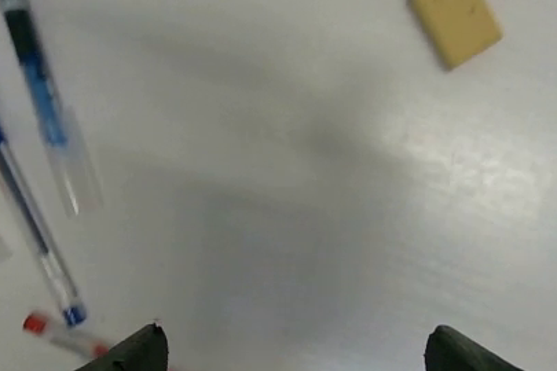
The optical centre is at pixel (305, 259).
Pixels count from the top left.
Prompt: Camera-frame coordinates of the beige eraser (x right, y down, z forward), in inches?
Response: (2.1, -3.6, 7.8)

